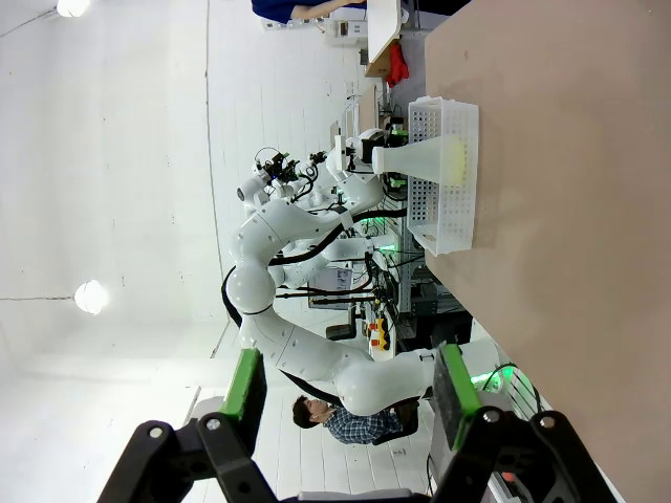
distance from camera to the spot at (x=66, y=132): 3.32 m
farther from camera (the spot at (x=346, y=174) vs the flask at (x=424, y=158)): the spot at (x=346, y=174)
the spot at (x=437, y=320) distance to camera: 2.36 m
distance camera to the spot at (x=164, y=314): 4.19 m
